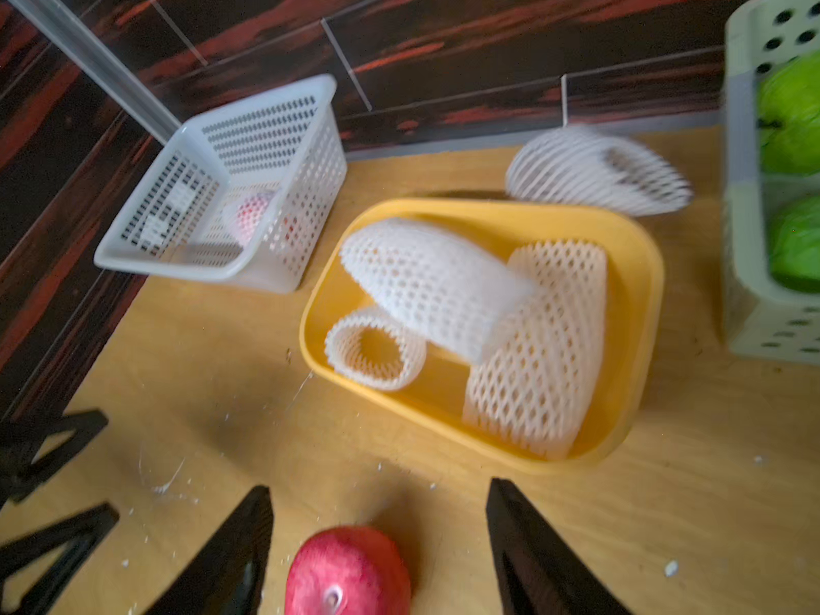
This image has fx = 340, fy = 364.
Operator: How far is the yellow tray at [501, 227] from the end effector fingertips?
Robot: 23.2cm.
Operator: Move the jaws to point at the green basket at [761, 310]: how far each way?
Robot: Right: 18.9cm, then up: 1.0cm.
Operator: How much farther forward along the gripper's pointing direction is the red apple at [348, 575] than the fingertips?
Robot: 4.9cm.
Operator: how far is the green basket at [761, 310] in front of gripper along the direction its pointing
Robot: 8.8cm.
Operator: In the wrist cam, what up/down offset separates the end effector's pointing axis from the red apple at [348, 575]?
Robot: Down: 13.1cm.
